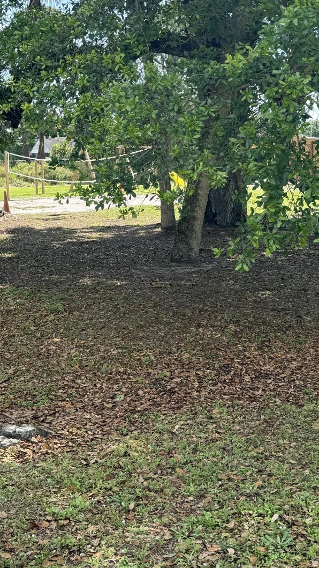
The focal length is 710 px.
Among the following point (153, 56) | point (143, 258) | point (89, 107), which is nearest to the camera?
point (89, 107)

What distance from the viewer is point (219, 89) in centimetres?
734

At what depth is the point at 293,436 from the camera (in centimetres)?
489

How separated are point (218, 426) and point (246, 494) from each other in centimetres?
110

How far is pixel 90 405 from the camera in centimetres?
553

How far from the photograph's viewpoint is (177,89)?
21.1 ft

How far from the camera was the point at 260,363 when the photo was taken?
6455mm

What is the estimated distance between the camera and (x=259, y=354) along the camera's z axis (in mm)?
6694

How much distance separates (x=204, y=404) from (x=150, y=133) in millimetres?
2317

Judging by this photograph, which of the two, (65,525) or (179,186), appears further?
(179,186)

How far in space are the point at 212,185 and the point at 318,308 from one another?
2.63m

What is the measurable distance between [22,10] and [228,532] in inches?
276

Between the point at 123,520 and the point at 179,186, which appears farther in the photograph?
the point at 179,186

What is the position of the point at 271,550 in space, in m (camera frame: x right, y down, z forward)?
(0.52, 1.25, 3.45)

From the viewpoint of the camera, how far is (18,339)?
7.11 metres

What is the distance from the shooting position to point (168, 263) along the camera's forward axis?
35.4 ft

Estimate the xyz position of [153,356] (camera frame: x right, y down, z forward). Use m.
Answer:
(-0.06, 0.66, 6.59)

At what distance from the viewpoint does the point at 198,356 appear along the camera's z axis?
663cm

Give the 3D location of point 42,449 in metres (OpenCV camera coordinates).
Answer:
(-0.77, 1.08, 4.75)

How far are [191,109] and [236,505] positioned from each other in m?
3.85

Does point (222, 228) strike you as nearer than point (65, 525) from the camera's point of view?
No

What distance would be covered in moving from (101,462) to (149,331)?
112 inches

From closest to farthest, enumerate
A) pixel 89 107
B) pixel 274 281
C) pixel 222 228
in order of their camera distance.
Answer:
pixel 89 107, pixel 274 281, pixel 222 228
